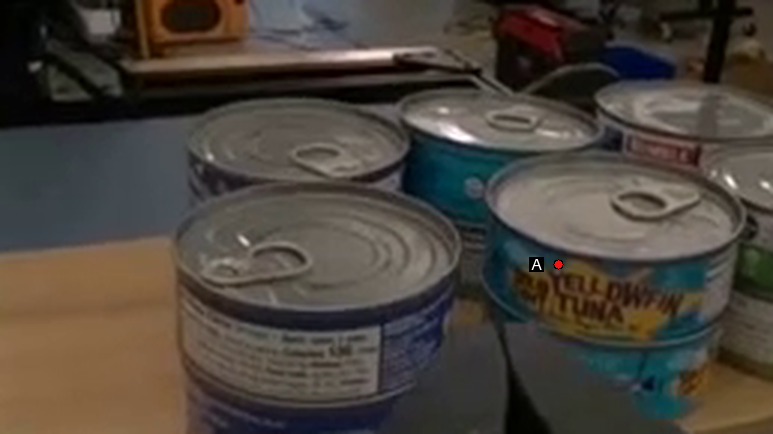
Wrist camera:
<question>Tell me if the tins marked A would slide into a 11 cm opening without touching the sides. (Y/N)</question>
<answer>Y</answer>
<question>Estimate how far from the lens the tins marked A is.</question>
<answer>29.6 cm</answer>
